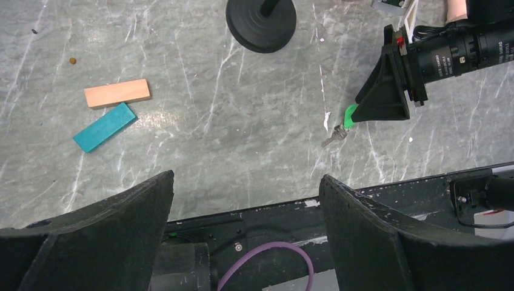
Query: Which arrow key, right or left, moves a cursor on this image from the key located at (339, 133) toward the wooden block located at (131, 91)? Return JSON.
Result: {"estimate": "left"}
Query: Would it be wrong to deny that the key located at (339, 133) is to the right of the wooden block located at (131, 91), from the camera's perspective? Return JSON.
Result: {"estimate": "yes"}
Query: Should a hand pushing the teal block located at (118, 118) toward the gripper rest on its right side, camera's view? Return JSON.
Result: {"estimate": "no"}
